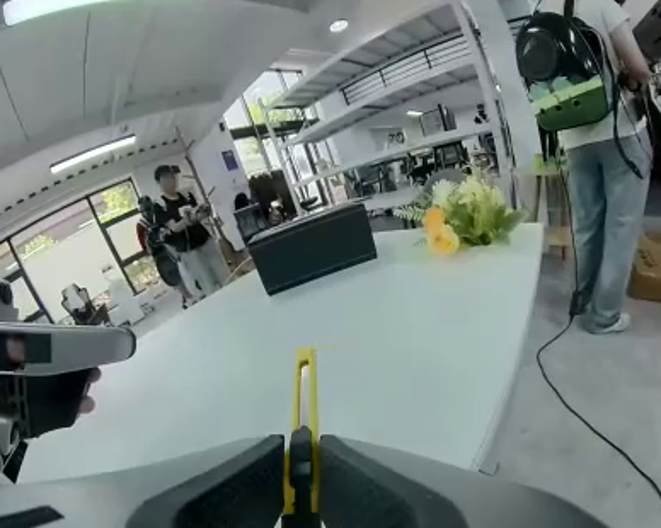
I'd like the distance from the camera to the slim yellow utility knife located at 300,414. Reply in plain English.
The range from the camera to the slim yellow utility knife located at 300,414 is 4.5in.
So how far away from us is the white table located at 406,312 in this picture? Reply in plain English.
From where the picture was taken, the white table located at 406,312 is about 10.4in away.
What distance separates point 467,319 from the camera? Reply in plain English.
The photo places point 467,319 at a depth of 8.7in.
